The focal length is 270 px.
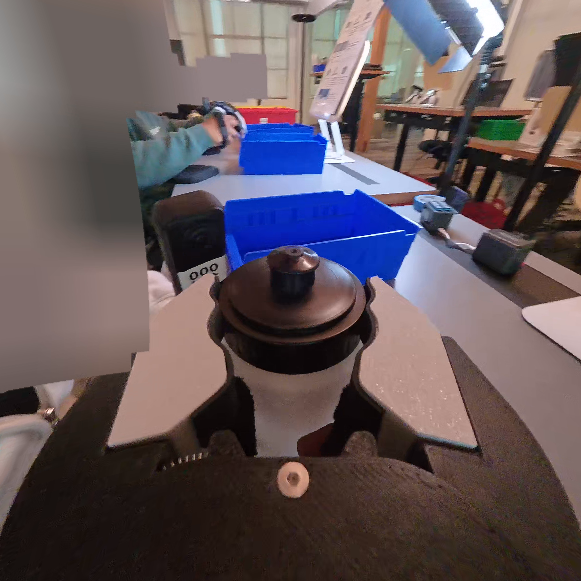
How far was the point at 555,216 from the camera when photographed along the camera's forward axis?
208.5cm

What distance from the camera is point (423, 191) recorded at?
79.7cm

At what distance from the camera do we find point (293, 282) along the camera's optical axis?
11.1 centimetres

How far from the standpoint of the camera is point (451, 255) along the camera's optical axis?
55.7 cm

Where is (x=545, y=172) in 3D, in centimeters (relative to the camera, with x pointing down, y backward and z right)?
(-66.5, -151.6, 143.7)

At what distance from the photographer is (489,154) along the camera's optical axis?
1.82 meters

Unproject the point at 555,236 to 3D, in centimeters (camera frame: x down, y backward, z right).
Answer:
(-42.1, -210.1, 208.1)

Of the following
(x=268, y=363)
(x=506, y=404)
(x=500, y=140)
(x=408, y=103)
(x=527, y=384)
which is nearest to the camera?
(x=506, y=404)

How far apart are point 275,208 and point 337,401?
15.28 inches

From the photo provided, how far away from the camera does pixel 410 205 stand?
2.649 feet

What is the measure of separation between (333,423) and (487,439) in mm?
226

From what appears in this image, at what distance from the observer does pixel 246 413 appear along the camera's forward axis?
0.858ft

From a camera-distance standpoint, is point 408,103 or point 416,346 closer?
point 416,346

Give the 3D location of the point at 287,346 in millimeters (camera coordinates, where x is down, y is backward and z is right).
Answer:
(21, -100, -1)

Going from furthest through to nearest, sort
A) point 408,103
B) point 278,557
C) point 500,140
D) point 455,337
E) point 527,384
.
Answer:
1. point 408,103
2. point 500,140
3. point 455,337
4. point 527,384
5. point 278,557

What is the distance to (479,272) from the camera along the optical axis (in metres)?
0.51

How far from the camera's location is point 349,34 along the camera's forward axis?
968 millimetres

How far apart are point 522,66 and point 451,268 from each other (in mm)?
5768

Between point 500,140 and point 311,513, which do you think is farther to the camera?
point 500,140

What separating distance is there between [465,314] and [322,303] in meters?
0.40

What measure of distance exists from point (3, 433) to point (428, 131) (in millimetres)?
5075

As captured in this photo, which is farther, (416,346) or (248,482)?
(416,346)

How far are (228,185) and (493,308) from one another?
0.73m
